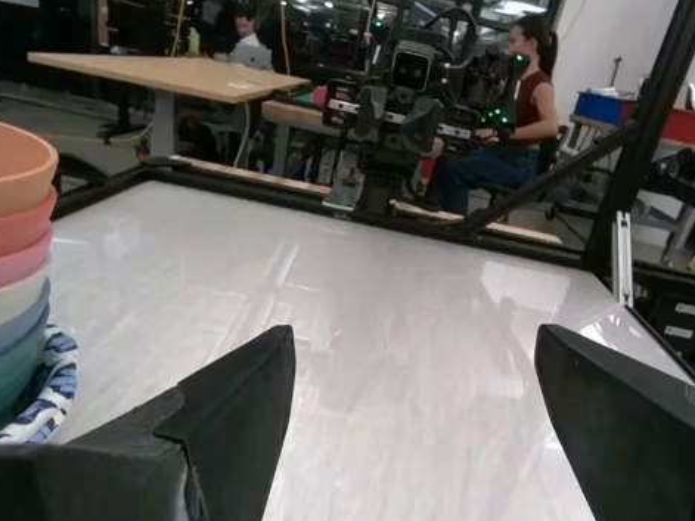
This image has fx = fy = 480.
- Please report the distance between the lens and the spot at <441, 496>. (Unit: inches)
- Approx. 11.8 in
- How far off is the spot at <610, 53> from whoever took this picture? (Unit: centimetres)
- Approx. 345.1 cm
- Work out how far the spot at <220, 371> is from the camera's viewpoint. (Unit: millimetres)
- Approx. 82 mm
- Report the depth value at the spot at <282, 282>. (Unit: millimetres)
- Approx. 550 mm
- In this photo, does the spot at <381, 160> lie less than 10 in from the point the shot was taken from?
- No
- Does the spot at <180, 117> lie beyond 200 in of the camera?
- No
